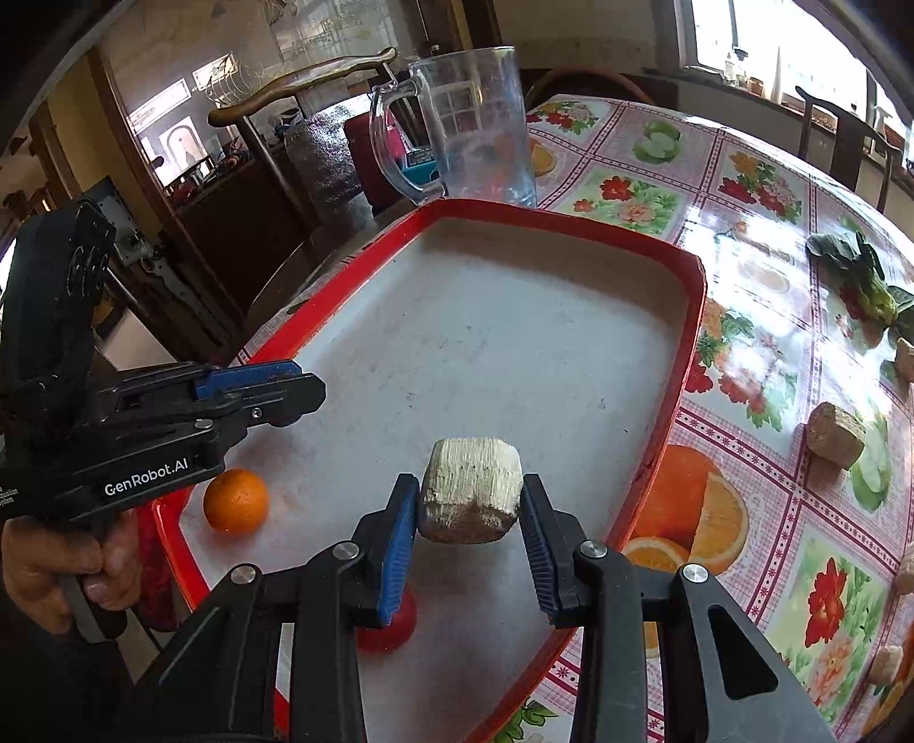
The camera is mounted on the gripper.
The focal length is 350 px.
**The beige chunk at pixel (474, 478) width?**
3.1 centimetres

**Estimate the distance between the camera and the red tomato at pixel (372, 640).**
9.6 centimetres

